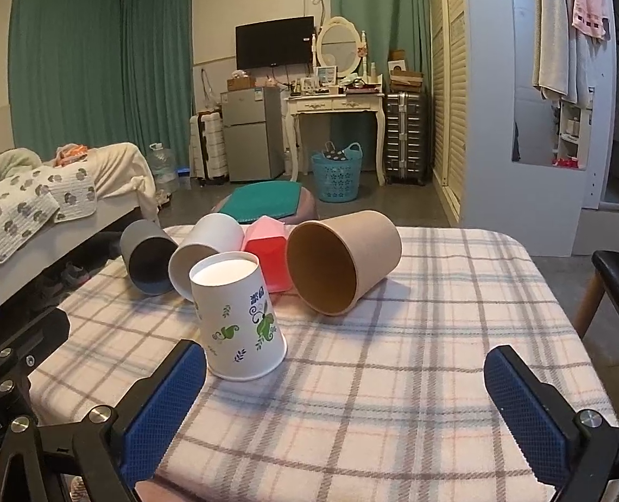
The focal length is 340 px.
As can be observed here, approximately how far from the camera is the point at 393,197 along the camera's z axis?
2.241m

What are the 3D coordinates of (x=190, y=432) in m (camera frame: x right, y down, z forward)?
(-0.084, 0.124, 0.196)

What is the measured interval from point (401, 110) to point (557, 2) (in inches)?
57.99

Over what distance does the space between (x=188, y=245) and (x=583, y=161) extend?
1578mm

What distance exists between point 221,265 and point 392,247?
16.3 centimetres

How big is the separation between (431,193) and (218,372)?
2.278 meters

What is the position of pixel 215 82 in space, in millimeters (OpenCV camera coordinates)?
(-951, -1626, 2888)

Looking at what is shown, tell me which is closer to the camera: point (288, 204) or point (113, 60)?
point (288, 204)

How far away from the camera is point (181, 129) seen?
3.219 meters

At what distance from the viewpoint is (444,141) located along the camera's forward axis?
1.910 metres

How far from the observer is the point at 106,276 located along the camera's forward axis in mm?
417

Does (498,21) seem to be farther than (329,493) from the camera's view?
Yes

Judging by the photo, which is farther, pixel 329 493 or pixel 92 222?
pixel 92 222

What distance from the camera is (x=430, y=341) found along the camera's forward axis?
25.7 centimetres

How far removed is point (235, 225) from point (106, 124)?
3578 mm

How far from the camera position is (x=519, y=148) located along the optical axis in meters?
1.161

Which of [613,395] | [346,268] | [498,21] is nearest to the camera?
[346,268]

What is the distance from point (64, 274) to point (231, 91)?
6.370 feet

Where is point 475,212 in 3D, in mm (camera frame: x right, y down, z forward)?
(713, -167, 1315)

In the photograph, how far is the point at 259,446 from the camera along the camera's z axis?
0.608 ft

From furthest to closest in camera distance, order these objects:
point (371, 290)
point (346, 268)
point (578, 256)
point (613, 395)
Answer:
1. point (578, 256)
2. point (613, 395)
3. point (346, 268)
4. point (371, 290)

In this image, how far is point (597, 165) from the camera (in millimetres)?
1062

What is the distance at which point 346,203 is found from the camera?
2.178 m
